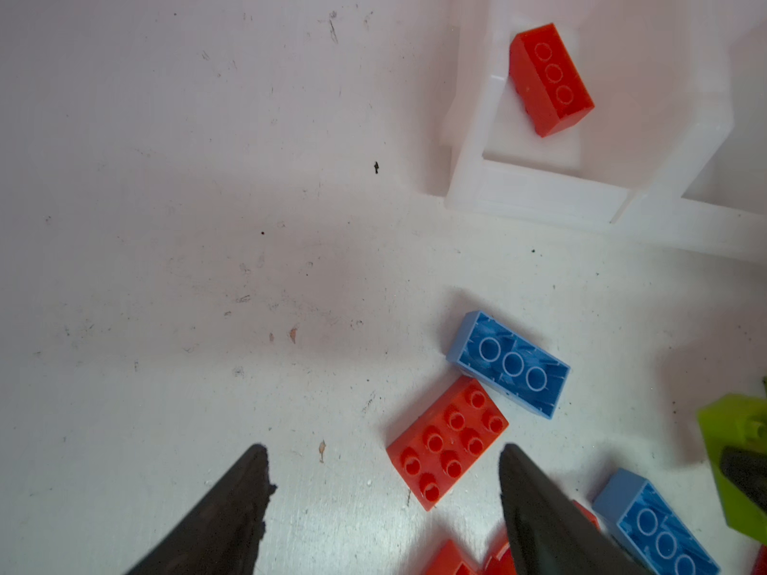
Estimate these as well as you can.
Input: Which side of the frame, right or left, would you cut away to lose the red lego @ (541,68) while keeping the green brick @ (743,422)?
Output: left
Input: When handing tools across in bottom-to-top image order, which of the blue brick @ (491,352) or the red lego @ (541,68) passes over last?
Output: the red lego
Input: If the robot grabbed the green brick @ (743,422) when it meant to grab the blue brick @ (491,352), did it err to the right or left?
Output: right
